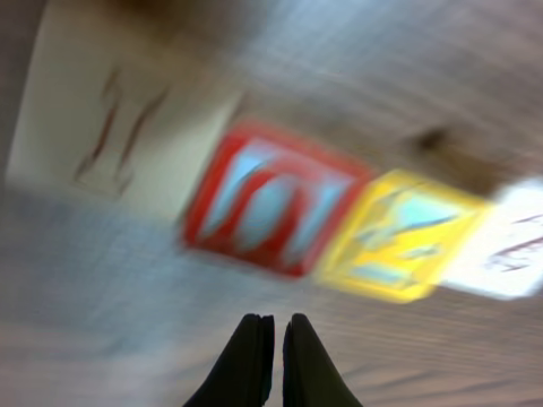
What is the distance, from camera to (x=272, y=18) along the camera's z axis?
8.0cm

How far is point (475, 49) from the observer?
9.0 centimetres

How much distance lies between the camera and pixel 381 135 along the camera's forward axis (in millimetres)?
99

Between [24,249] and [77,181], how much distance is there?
0.057 m

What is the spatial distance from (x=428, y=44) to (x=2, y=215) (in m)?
0.117

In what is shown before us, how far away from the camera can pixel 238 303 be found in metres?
0.125

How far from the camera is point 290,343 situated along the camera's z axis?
0.247ft

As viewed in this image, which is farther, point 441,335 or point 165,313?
point 441,335

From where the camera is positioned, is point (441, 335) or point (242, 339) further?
point (441, 335)

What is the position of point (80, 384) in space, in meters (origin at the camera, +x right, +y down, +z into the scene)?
(-0.072, 0.068, 0.136)

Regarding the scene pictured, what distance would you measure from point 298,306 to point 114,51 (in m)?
0.102

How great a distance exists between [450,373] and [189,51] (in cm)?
17.2

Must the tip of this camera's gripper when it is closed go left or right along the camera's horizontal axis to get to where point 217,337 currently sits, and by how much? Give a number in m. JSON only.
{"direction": "left", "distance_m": 0.018}

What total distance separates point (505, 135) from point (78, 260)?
0.421 ft

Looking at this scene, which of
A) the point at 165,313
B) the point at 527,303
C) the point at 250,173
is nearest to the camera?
the point at 250,173

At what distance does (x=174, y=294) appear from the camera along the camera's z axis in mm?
119

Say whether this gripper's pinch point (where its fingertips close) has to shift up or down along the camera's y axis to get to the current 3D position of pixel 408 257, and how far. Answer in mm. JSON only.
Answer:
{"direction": "up", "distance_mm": 22}

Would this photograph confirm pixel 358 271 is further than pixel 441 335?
No

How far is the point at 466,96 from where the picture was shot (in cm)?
9.7

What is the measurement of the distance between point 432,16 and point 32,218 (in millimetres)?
113

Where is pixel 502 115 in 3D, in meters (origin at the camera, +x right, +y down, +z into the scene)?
(0.064, -0.024, 0.101)

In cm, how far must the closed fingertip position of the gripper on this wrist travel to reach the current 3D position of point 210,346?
4.8

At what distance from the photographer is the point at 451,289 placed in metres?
0.136

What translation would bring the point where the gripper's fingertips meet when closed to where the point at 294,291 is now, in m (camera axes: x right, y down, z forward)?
(0.010, -0.004, 0.030)

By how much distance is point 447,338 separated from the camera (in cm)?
15.2

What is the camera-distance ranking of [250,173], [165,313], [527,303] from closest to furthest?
[250,173], [165,313], [527,303]

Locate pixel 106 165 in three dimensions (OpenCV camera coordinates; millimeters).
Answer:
(-28, -6, 61)
